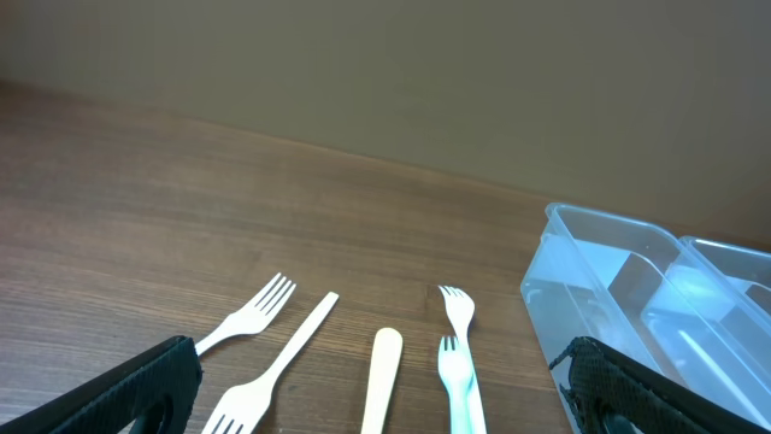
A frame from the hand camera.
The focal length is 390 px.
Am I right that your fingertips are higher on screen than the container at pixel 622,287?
no

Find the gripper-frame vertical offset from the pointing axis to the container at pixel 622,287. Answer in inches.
7 in down

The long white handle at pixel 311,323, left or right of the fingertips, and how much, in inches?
2 in to the left

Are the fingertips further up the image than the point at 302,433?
yes

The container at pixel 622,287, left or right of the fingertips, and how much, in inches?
10 in to the right

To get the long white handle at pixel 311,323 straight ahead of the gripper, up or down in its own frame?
down

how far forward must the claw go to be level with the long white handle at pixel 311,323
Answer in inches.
7 in

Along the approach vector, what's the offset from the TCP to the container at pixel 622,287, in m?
0.27 m

